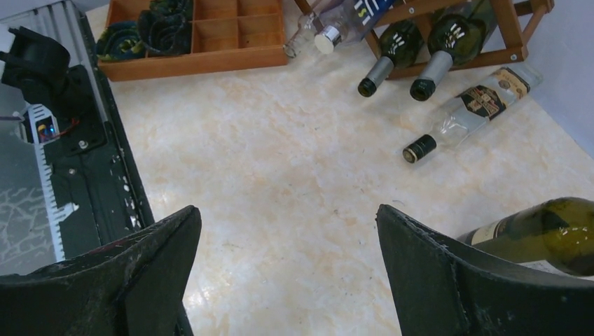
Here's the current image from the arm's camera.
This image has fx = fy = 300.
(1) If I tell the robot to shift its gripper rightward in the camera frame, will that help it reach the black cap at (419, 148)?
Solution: yes
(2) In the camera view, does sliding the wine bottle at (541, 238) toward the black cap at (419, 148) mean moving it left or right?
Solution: left
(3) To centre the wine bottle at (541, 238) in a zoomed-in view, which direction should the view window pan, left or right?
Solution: right
